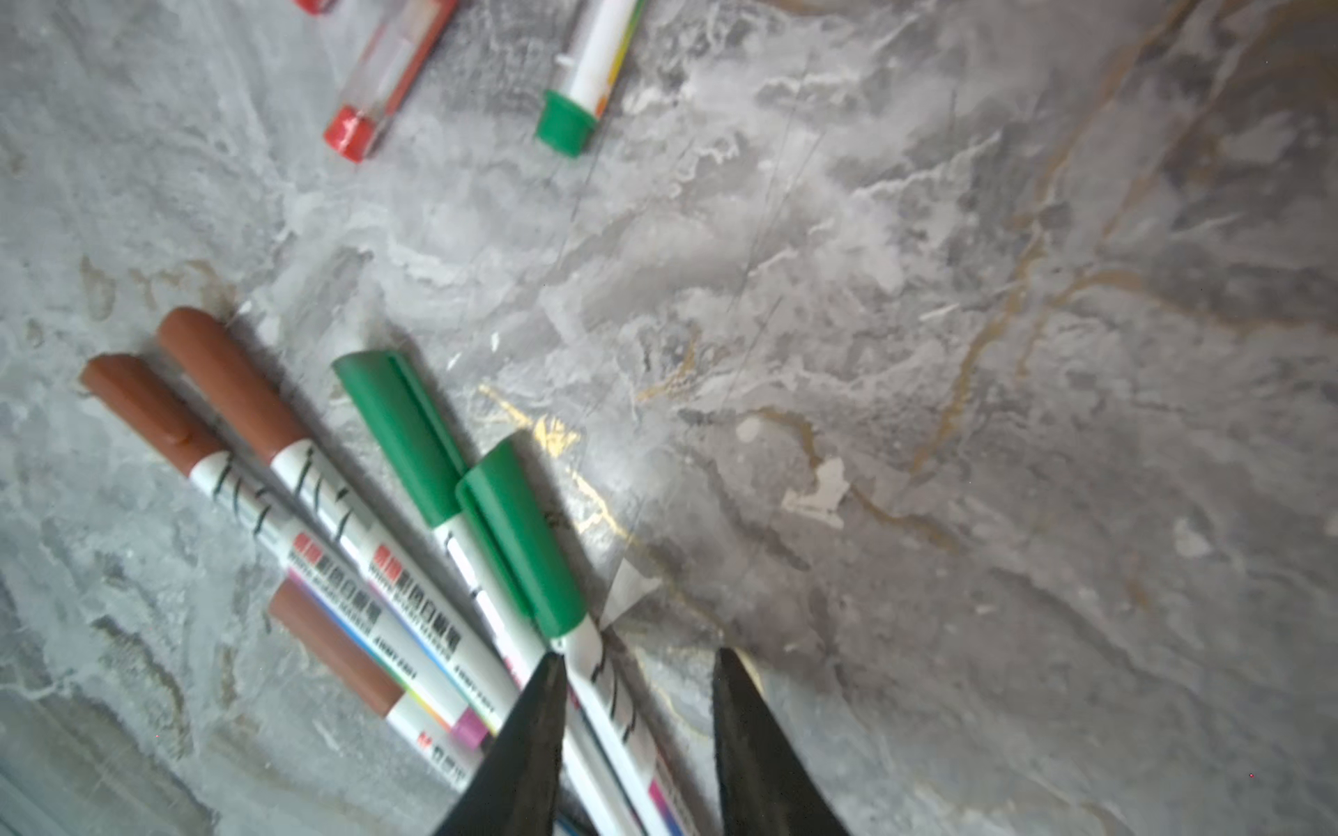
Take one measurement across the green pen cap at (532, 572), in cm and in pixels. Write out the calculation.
True span ≈ 4.0 cm
Opposite edges: (481, 461), (561, 635)
Span in pixels = √((561 − 481)² + (635 − 461)²) = 192 px
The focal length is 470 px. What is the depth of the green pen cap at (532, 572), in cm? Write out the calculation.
Depth = focal length × true span ÷ span in pixels = 470 × 4.0 ÷ 192 = 9.8 cm
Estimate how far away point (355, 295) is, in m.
0.112
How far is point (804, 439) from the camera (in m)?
0.093
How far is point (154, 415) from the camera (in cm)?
12.0
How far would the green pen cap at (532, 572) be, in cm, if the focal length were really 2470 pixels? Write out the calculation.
Depth = focal length × true span ÷ span in pixels = 2470 × 4.0 ÷ 192 = 51.5 cm
